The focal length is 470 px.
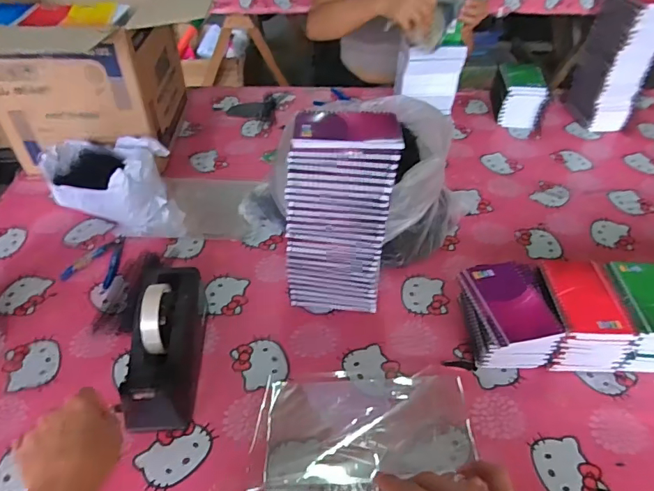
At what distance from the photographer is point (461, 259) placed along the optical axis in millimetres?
823

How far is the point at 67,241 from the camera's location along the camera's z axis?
856 millimetres

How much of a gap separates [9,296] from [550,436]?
2.710 ft

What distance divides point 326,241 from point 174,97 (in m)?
0.65

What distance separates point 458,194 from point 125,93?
25.93 inches

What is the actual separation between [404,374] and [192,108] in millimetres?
897

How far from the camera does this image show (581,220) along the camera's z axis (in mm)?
915

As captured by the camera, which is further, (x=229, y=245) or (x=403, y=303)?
(x=229, y=245)

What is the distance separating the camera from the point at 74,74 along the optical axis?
87.1 centimetres

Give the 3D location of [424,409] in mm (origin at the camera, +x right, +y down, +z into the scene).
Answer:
(128, 213, 618)

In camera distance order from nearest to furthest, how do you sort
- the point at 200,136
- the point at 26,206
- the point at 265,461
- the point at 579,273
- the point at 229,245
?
the point at 265,461 < the point at 579,273 < the point at 229,245 < the point at 26,206 < the point at 200,136

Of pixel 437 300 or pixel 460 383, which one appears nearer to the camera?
pixel 460 383

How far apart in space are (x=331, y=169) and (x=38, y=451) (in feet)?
1.35

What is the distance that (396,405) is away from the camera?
62.3 cm

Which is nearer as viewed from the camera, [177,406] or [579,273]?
[177,406]

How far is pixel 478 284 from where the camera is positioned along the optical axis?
0.66 meters

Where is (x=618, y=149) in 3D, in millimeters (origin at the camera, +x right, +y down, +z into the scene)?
(680, -224, 1107)

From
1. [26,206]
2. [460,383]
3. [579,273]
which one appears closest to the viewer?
[460,383]

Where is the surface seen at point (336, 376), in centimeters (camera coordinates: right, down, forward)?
(1.3, 18.1, 65.6)

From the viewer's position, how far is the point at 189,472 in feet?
1.85

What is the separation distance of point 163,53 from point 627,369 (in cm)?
103.4

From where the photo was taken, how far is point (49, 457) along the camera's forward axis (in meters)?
0.41

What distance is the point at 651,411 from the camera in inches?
24.69
